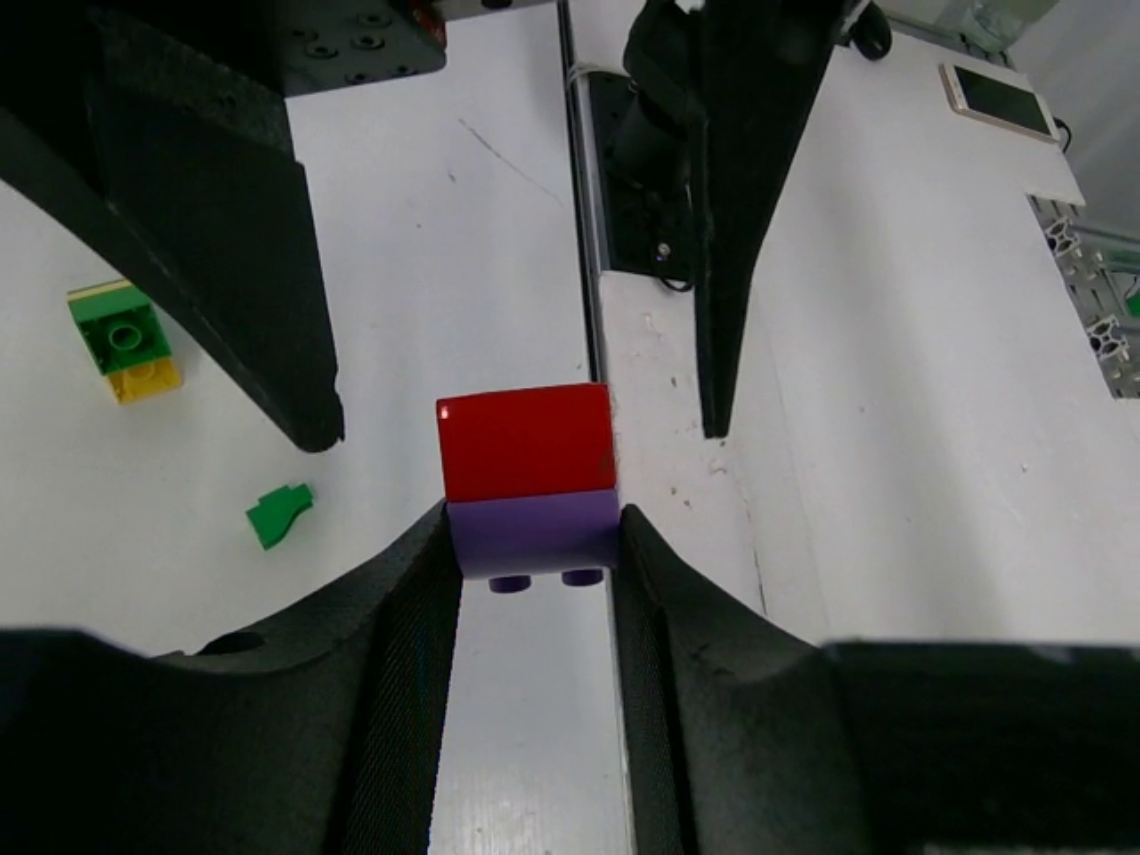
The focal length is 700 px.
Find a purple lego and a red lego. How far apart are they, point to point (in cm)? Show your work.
Purple lego: at (563, 533), depth ≈ 13.1 cm
Red lego: at (512, 444), depth ≈ 12.8 cm
Gap across the image ≈ 1.9 cm
Depth gap = 13.1 − 12.8 = 0.3 cm
Straight-line distance = √(gap across the image² + depth gap²) = √(1.9² + 0.3²) = 1.9 cm
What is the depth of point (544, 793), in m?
0.35
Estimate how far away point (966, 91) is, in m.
0.77
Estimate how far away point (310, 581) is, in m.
0.35
